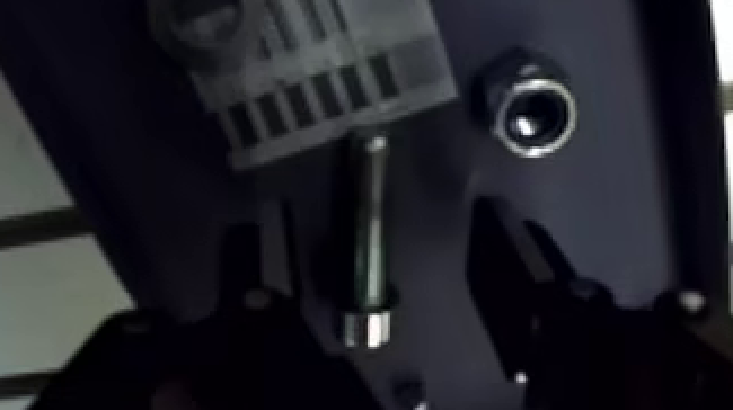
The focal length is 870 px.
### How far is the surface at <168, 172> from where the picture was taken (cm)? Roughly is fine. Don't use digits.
Eighteen centimetres.

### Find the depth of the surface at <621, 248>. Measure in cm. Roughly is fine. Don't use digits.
Twenty-one centimetres.

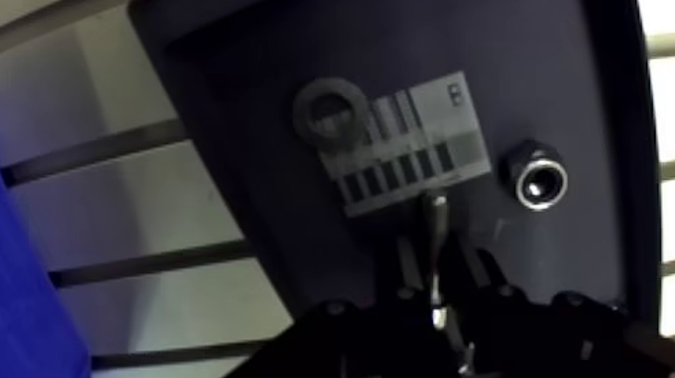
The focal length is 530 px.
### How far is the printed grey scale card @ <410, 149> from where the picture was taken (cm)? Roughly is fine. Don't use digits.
Sixteen centimetres.

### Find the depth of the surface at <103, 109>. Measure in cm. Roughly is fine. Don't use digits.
Sixteen centimetres.

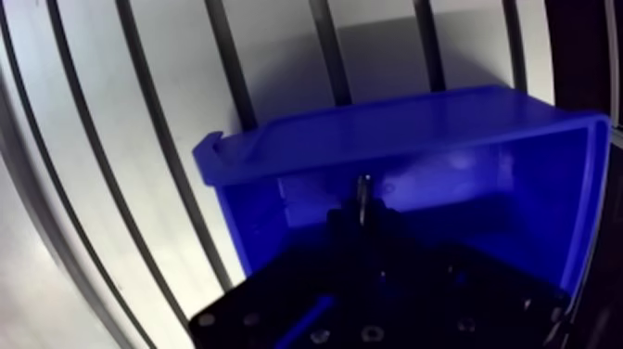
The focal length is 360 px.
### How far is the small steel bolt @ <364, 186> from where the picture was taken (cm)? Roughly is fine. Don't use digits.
Eighteen centimetres.

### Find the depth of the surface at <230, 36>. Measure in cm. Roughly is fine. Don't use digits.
Seventeen centimetres.

